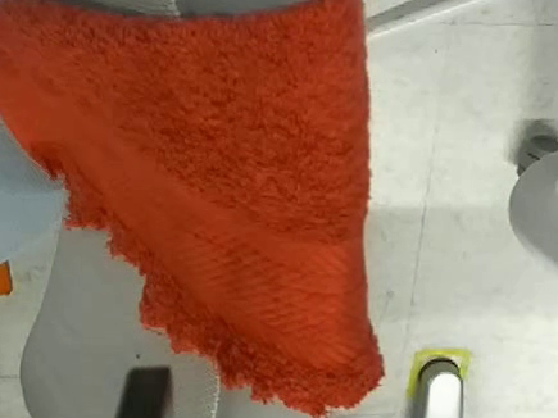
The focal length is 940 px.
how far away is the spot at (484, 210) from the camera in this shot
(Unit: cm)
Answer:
Roughly 133.7 centimetres from the viewpoint.
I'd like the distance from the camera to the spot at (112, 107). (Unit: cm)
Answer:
32.1 centimetres.
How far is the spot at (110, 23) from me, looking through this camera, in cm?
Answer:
31.6 centimetres.
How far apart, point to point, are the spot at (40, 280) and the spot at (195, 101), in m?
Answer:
Around 1.041 metres.
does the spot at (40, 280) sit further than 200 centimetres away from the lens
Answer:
No.
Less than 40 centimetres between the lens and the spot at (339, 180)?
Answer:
Yes.
